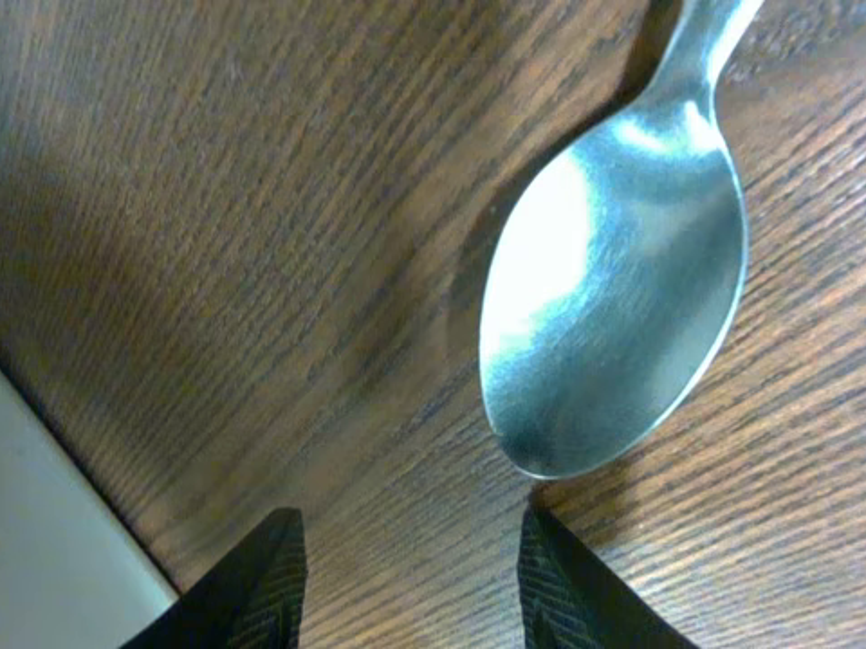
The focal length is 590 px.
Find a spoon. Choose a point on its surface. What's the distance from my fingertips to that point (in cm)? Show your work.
Where the fingertips would meet: at (406, 537), depth ≈ 9.5 cm
Spoon: at (623, 244), depth ≈ 7.1 cm
Forward = object depth - fingertip depth = 7.1 - 9.5 = -2.4 cm
Right of the fingertips ≈ 2.6 cm
Down from the fingertips ≈ -4.4 cm
Total distance = √(forward² + right² + down²) = √((-2.4)² + 2.6² + (-4.4)²) = 5.6 cm
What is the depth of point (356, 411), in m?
0.104
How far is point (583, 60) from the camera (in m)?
0.068
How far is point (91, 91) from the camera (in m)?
0.106
